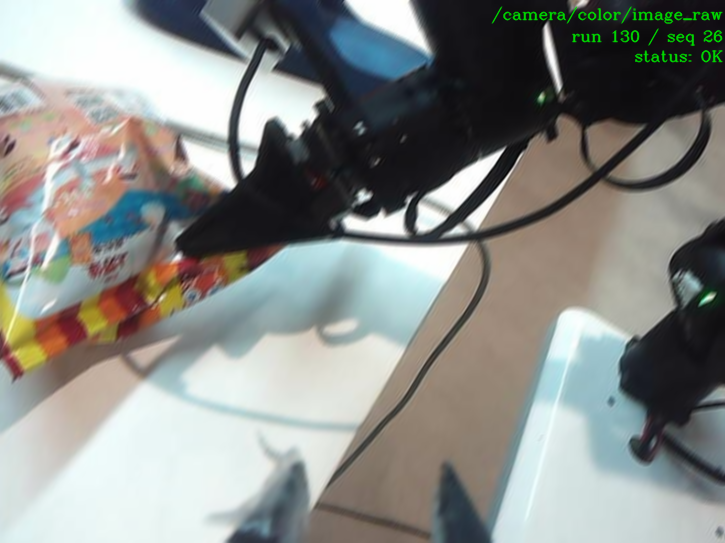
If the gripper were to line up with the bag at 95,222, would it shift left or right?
left
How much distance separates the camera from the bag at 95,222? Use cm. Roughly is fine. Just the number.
26
